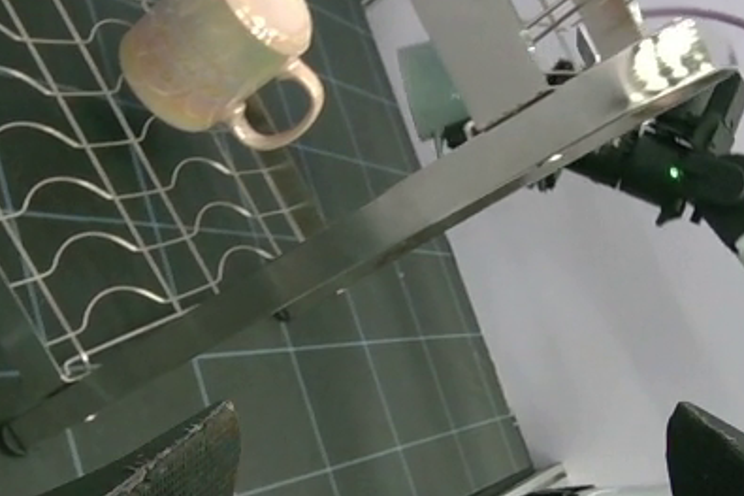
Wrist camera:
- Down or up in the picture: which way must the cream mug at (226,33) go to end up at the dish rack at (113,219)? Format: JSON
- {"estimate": "down"}
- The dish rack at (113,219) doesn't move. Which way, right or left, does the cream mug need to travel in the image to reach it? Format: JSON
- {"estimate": "left"}
